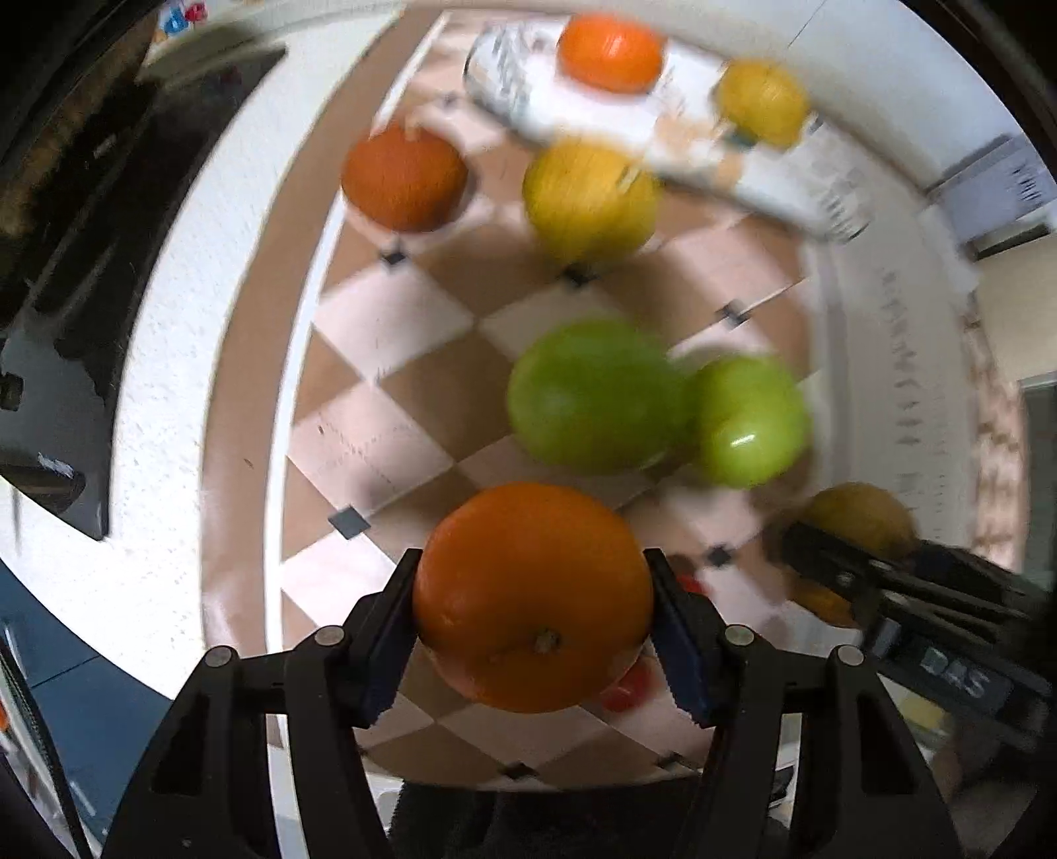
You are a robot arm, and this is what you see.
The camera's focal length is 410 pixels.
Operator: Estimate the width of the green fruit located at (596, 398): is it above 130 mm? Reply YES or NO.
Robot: NO
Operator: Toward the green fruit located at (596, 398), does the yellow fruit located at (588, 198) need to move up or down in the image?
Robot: down
